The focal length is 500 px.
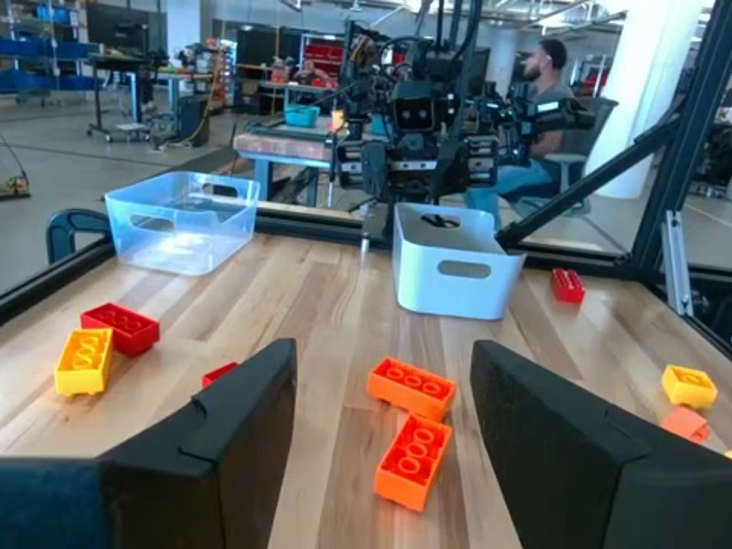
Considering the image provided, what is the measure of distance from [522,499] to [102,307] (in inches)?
17.49

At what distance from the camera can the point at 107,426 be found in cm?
33.4

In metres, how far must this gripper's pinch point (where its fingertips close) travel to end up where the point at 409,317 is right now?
0.437

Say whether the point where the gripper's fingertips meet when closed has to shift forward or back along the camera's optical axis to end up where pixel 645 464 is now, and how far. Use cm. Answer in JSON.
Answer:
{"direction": "back", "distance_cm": 4.9}

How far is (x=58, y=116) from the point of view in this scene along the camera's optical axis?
4.606 meters

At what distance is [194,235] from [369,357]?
27.2 cm

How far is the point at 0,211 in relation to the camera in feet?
9.944

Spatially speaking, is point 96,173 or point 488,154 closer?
point 488,154

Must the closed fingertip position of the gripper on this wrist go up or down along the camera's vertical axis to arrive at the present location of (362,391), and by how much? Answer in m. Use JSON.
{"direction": "down", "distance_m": 0.077}

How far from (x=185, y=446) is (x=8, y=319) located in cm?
49.4

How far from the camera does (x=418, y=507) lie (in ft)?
0.974

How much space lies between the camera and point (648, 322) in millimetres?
616

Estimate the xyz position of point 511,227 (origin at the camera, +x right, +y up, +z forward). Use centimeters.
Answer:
(21.5, 6.9, 74.0)

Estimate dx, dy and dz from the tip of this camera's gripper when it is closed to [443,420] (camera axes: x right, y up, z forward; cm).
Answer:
(5.3, -9.3, 27.6)

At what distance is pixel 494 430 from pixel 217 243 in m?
0.561

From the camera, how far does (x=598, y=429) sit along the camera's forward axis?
6.9cm

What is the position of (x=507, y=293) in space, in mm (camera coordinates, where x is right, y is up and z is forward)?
(155, -21, 550)

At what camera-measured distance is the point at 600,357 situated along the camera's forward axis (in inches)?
20.19

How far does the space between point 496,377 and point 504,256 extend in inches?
17.87

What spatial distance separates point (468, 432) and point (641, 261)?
0.513m

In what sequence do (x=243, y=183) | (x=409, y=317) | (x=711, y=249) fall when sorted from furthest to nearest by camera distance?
(x=711, y=249) → (x=243, y=183) → (x=409, y=317)

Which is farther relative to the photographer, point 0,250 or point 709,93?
point 0,250

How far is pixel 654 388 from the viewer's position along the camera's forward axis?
46.7 centimetres

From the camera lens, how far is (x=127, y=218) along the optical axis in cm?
57.3

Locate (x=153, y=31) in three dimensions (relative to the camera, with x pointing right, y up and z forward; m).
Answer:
(-1.772, 2.023, 4.030)

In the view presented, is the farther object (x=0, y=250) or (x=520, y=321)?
(x=0, y=250)

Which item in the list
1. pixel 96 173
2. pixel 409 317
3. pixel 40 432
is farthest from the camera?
pixel 96 173
